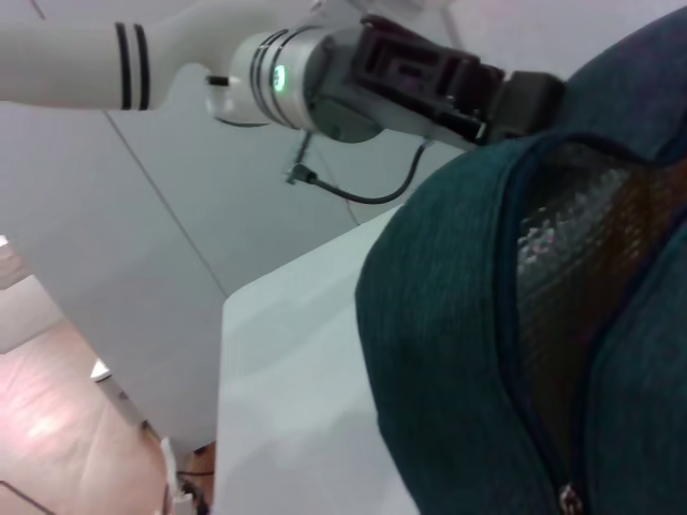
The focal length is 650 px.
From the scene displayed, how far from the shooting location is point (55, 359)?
9.614 ft

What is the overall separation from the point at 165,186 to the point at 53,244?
0.989ft

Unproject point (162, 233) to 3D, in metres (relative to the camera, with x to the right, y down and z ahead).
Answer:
(-0.431, -0.061, 1.496)

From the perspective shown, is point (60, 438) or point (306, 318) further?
point (60, 438)

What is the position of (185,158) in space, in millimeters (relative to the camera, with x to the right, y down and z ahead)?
(-356, -219, 1404)

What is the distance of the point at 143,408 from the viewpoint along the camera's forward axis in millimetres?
1768

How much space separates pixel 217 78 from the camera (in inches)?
17.18

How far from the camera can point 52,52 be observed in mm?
396

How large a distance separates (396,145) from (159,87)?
1021mm

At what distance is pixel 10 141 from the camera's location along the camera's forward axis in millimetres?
1375

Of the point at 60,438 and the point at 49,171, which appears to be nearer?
the point at 49,171

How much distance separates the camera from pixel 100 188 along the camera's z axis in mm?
1432

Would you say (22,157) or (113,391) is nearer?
(22,157)

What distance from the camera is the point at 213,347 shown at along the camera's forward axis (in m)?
1.678

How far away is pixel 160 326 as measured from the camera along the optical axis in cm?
162.8

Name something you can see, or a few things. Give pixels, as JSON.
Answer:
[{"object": "bag", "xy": [451, 323]}]

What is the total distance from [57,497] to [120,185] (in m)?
1.073

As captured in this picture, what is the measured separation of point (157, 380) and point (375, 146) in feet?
2.799
